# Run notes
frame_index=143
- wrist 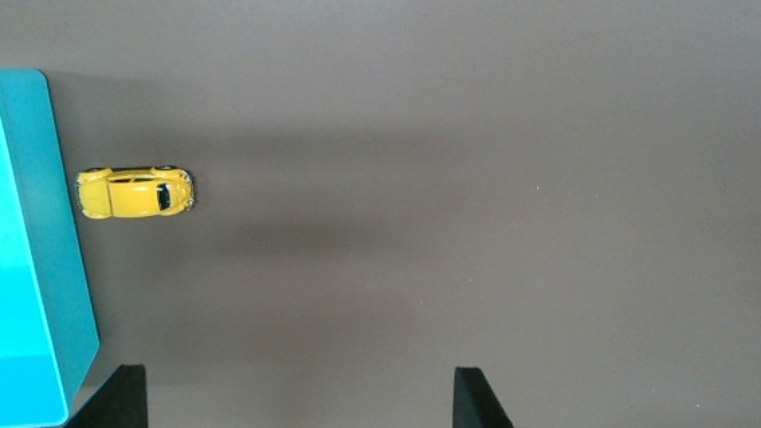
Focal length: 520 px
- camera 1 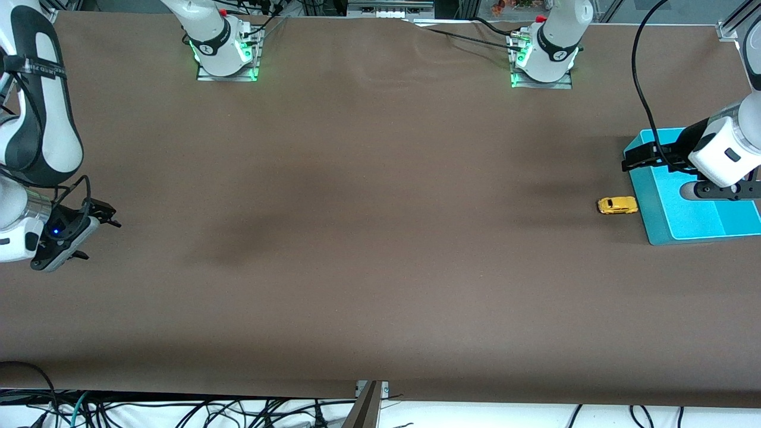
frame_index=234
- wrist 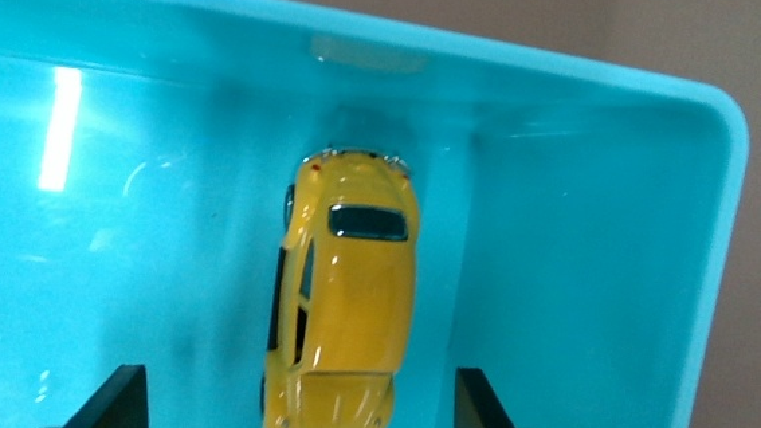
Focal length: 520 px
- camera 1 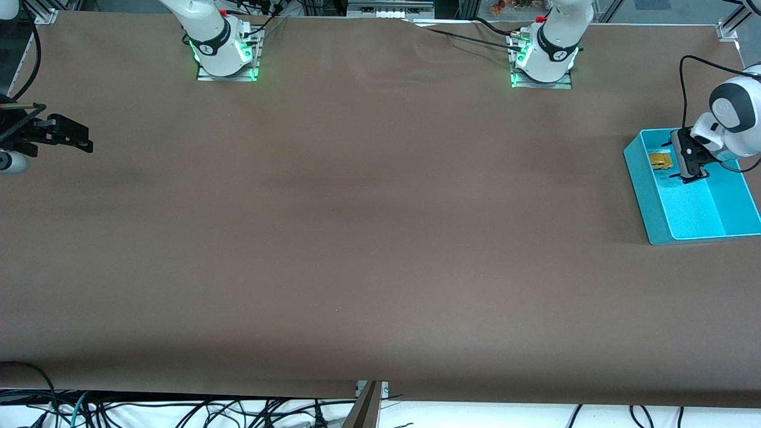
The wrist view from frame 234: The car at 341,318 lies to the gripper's right.
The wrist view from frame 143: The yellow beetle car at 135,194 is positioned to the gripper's left.
